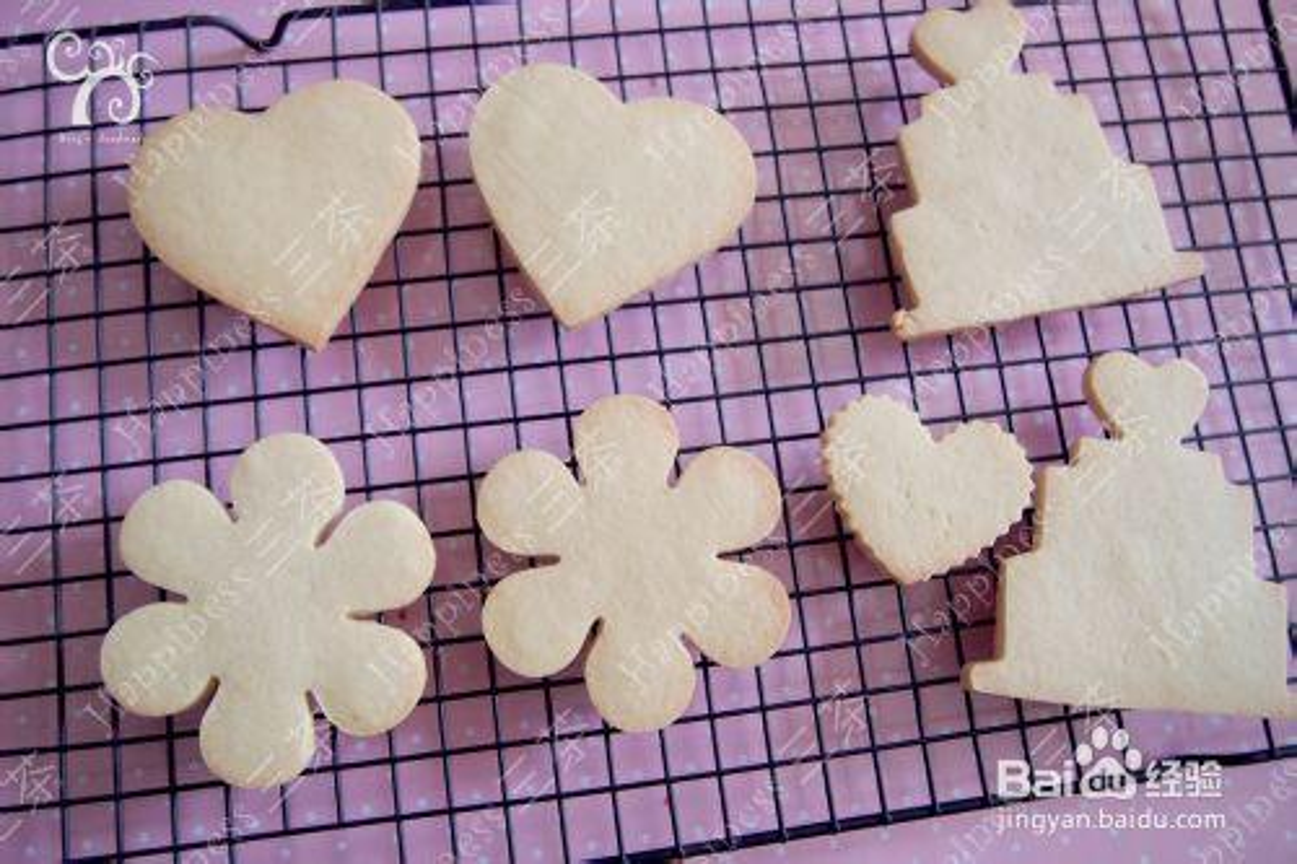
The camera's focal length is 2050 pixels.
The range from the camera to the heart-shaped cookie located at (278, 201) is 46.2 cm.
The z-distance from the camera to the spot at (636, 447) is 45.4 cm.
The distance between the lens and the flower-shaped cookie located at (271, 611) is 44.0 cm.
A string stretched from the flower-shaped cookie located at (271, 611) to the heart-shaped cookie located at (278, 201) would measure 9.3 cm.
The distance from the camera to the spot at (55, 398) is 47.1 cm.
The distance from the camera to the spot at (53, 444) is 46.7 cm.
